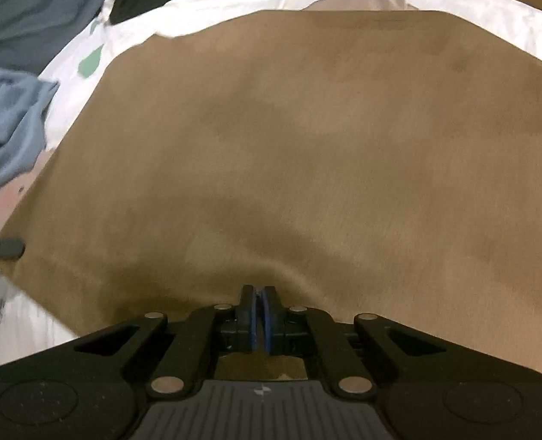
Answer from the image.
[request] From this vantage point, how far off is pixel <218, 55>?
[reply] 28.4 cm
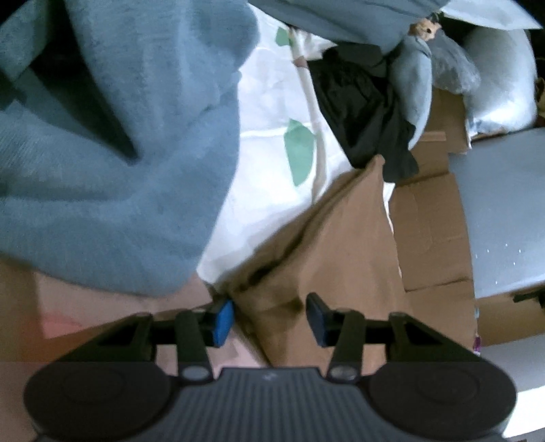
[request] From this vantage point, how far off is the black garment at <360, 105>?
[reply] 33.8 cm
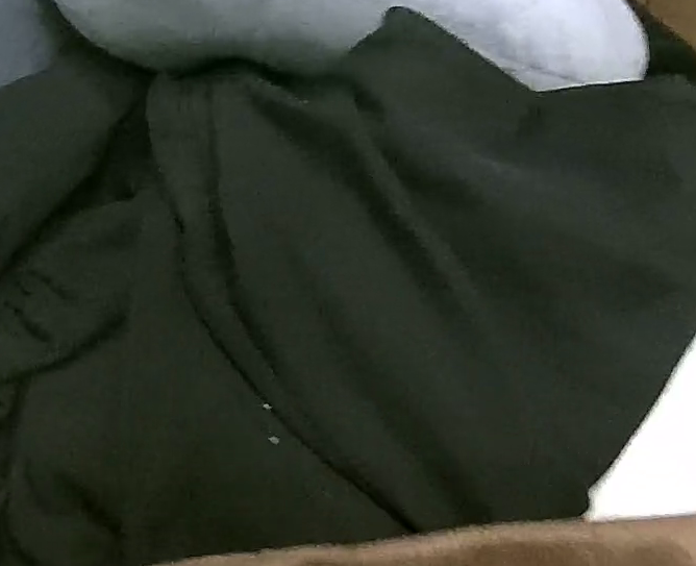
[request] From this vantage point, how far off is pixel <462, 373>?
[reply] 17.6 cm
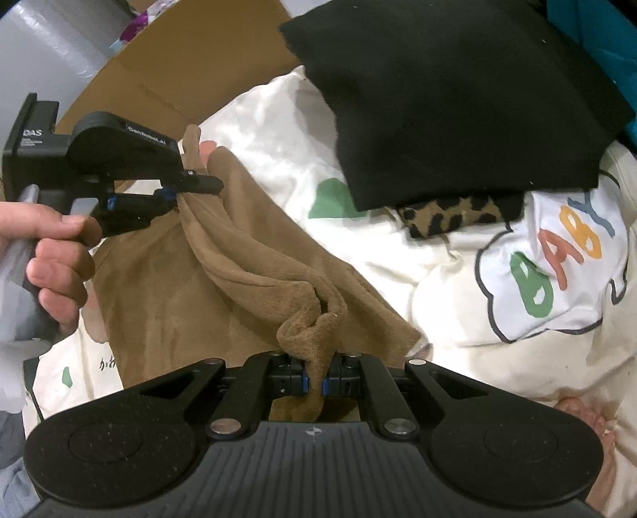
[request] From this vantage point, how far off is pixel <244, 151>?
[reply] 33.4 cm
